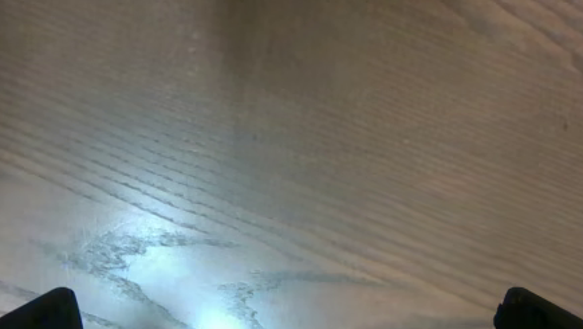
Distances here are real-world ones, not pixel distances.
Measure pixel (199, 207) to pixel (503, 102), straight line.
approx. 8.5 inches
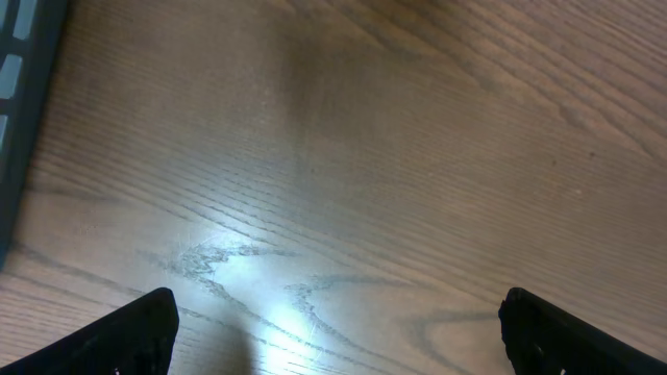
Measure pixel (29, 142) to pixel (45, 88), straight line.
approx. 1.6 inches
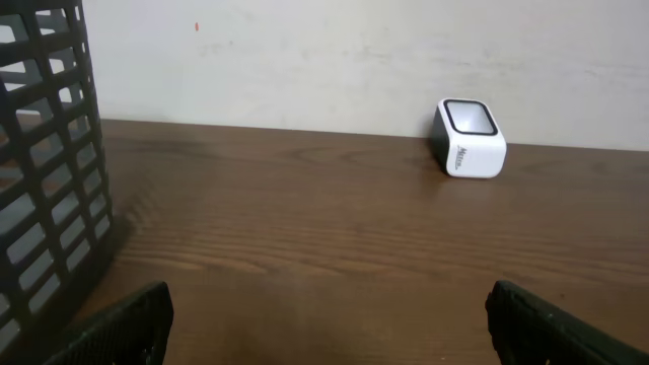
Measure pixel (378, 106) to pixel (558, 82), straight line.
approx. 12.6 inches
